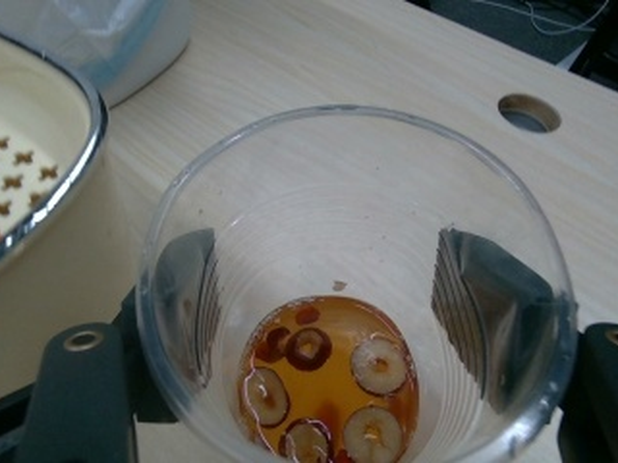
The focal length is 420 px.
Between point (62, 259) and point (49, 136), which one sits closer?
point (62, 259)

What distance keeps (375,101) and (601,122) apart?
0.604 feet

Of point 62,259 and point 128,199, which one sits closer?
point 62,259

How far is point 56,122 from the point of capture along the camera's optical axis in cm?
13.8

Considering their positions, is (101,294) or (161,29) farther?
(161,29)

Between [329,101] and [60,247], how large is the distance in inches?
10.43

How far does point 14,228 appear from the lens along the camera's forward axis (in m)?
0.10

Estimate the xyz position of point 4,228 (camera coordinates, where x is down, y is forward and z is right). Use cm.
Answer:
(-0.1, 12.1, -9.1)

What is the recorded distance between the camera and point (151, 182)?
0.27 meters

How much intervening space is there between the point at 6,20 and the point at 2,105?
101mm

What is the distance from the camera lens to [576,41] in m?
1.67

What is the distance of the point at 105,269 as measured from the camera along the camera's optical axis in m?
0.13

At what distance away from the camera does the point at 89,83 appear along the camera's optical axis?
0.12m

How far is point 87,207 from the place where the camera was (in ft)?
0.38

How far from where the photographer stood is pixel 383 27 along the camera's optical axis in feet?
1.34

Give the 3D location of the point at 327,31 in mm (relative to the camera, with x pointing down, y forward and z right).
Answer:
(-190, 398, 17)

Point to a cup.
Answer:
(354,290)
